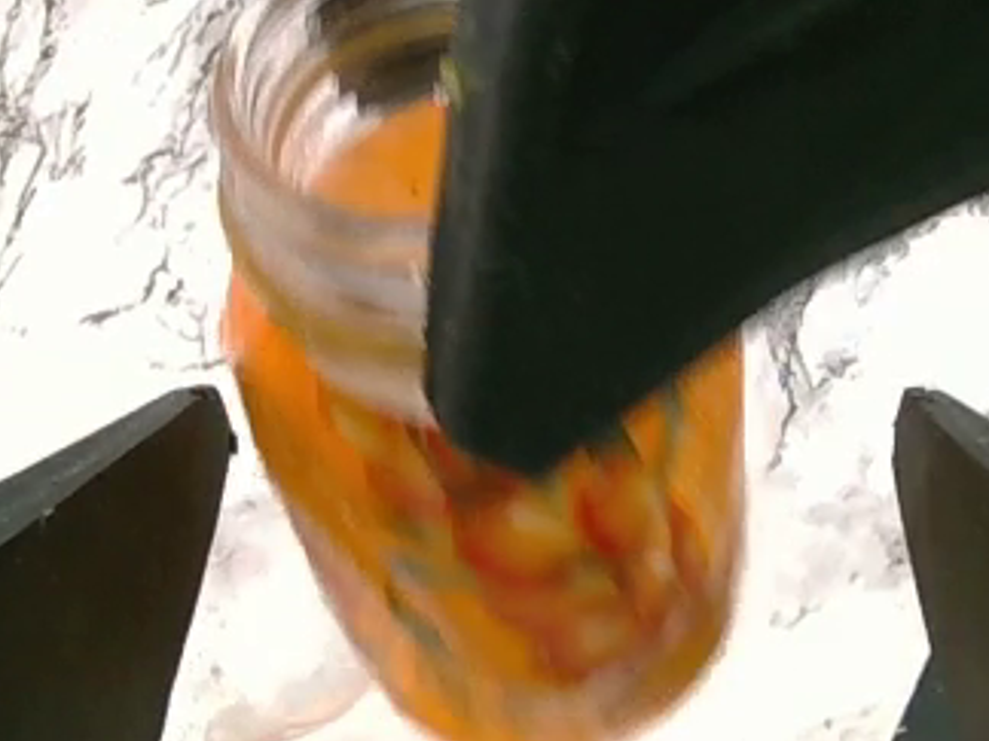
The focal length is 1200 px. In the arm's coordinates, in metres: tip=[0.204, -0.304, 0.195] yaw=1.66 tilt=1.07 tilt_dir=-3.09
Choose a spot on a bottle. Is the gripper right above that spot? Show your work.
Bottle: at (526, 617)
Going straight down, the gripper lands at: (555, 418)
Gap right in the picture ≈ -0.003 m
Gap up in the picture ≈ -0.023 m
Picture right, in the arm's axes = (cos(yaw), sin(yaw)) = (cos(1.66), sin(1.66)) = (-0.089, 0.996)
Picture up, in the arm's axes = (-sin(yaw), cos(yaw)) = (-0.996, -0.089)
Move = gap right × picture right + gap up × picture up = -0.003 × (-0.089, 0.996) + (-0.023) × (-0.996, -0.089) = (0.023, -0.001) m
New position = tip + move = (0.204, -0.304) + (0.023, -0.001) = (0.227, -0.305) m
Distance to move = √(0.023² + (-0.001)²) = 0.023 m
Lined up (within 0.02 m)? 0.023 ≥ 0.02, so no
